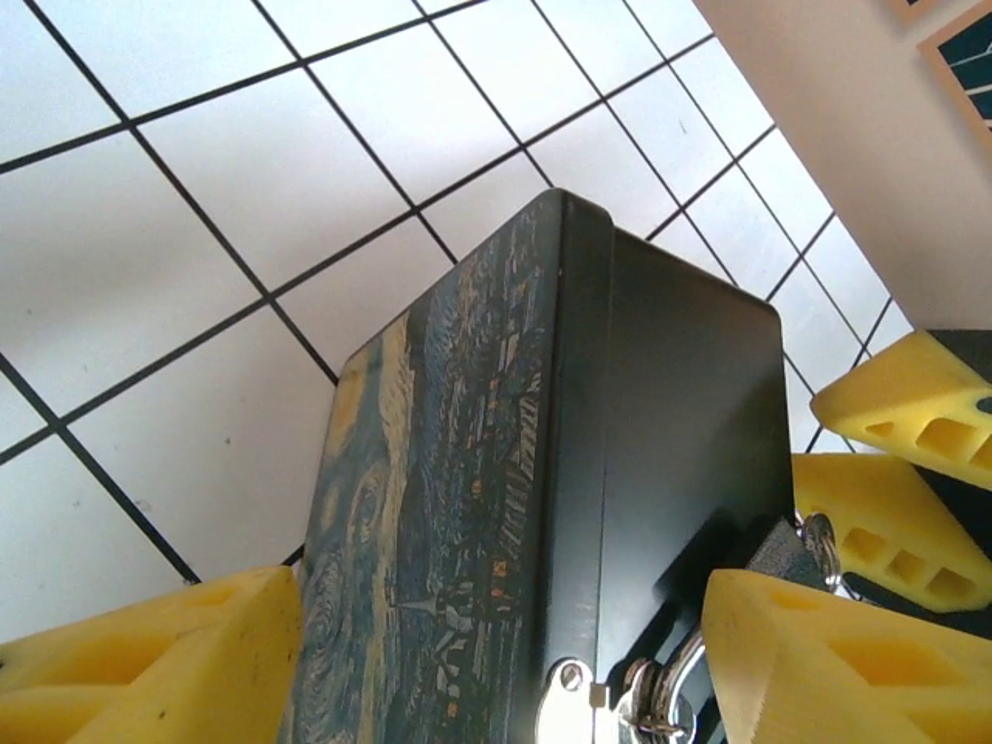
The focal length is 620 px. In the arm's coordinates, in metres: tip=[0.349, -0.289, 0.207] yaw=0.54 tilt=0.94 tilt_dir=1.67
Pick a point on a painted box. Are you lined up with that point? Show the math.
Painted box: at (465, 465)
Going straight down, the gripper lands at: (263, 600)
Gap right in the image ≈ 0.019 m
Gap up in the image ≈ 0.032 m
Image right, in the arm's axes = (cos(yaw), sin(yaw)) = (cos(0.54), sin(0.54)) = (0.858, 0.514)
Image up, in the arm's axes = (-sin(yaw), cos(yaw)) = (-0.514, 0.858)
Move = gap right × image right + gap up × image up = 0.019 × (0.858, 0.514) + 0.032 × (-0.514, 0.858) = (0.000, 0.037) m
Target = tip + move = (0.349, -0.289) + (0.000, 0.037) = (0.349, -0.252) m
Length of the move = √(0.000² + 0.037²) = 0.037 m
Lined up (within 0.02 m)? 0.037 ≥ 0.02, so no
